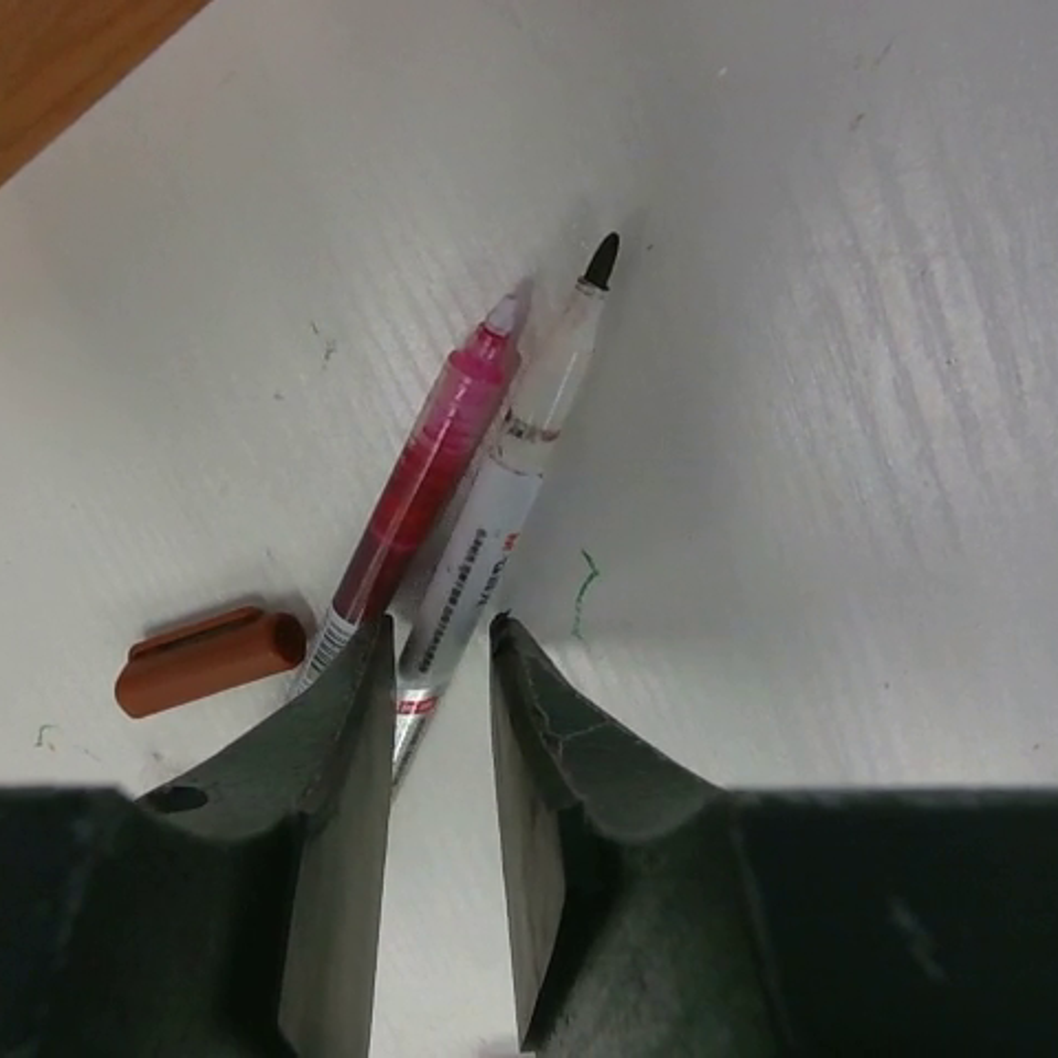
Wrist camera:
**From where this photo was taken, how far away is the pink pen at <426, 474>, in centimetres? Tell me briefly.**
About 13.8 centimeters.

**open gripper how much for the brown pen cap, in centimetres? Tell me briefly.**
1.5 centimeters or so.

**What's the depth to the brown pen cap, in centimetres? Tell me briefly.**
16.5 centimeters.

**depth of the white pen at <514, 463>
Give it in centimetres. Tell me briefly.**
Around 13.5 centimeters.

